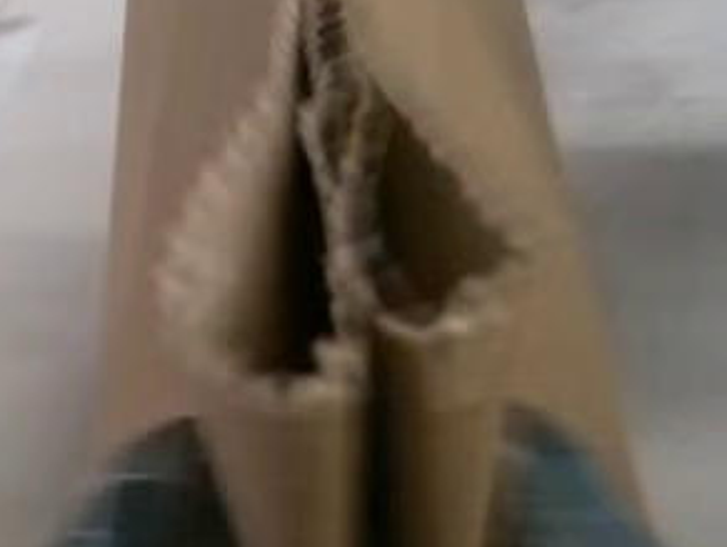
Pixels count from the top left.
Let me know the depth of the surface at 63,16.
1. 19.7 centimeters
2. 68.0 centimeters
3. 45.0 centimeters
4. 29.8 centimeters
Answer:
3
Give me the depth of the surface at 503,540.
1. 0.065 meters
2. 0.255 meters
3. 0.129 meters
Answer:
1
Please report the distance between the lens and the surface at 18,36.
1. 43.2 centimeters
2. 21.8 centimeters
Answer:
1
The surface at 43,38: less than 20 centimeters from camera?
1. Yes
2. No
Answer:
2
